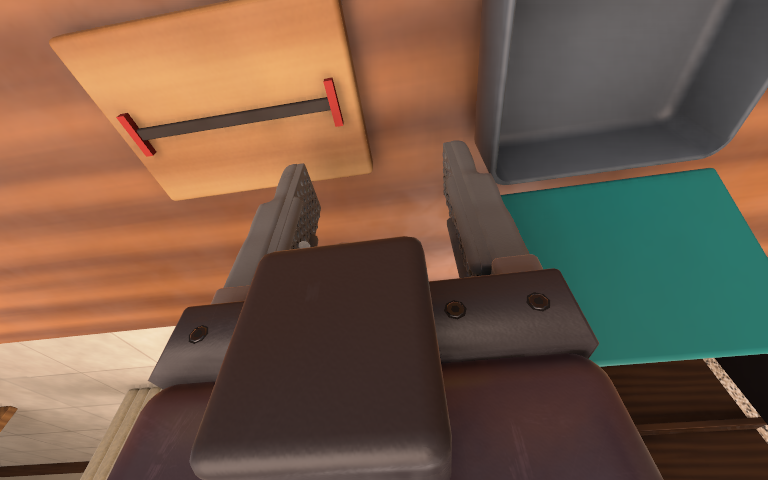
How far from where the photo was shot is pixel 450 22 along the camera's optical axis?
0.143 meters

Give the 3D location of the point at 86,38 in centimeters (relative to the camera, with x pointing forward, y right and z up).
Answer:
(13.4, -12.9, 8.7)

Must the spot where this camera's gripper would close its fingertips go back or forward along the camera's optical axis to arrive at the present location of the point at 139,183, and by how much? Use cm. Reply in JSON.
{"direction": "forward", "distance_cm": 4.5}

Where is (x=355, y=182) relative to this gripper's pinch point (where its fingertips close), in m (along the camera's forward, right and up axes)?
(0.048, -0.015, 0.006)

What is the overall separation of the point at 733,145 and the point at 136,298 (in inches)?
18.38

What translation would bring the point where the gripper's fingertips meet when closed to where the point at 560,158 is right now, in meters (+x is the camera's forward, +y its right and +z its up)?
(0.008, 0.096, 0.012)

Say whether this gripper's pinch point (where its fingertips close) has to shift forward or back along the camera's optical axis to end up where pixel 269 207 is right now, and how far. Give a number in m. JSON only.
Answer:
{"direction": "back", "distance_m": 0.031}

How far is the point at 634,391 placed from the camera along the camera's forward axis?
64.69 inches

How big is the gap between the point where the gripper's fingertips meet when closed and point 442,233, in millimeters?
98

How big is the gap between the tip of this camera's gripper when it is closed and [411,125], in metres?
0.044

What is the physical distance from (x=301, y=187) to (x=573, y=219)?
129 mm

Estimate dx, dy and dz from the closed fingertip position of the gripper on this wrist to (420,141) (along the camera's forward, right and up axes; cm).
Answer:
(2.9, 2.5, 2.7)

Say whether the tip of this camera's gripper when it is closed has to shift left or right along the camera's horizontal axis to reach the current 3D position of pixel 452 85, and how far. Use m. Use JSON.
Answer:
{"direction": "right", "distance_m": 0.039}

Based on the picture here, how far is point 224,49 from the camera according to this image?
138mm

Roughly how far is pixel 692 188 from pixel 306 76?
19.0cm

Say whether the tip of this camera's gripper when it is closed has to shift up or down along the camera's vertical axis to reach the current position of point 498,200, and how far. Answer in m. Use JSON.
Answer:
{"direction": "down", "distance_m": 0.018}

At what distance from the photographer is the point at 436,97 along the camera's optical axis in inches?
6.54

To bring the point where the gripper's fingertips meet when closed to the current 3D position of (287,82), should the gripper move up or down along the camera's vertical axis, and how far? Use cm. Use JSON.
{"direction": "up", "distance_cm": 4.4}

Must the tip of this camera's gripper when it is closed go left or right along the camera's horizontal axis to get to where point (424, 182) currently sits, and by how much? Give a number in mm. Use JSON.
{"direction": "right", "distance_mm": 30}

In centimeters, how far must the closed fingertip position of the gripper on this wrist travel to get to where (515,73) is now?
8.7
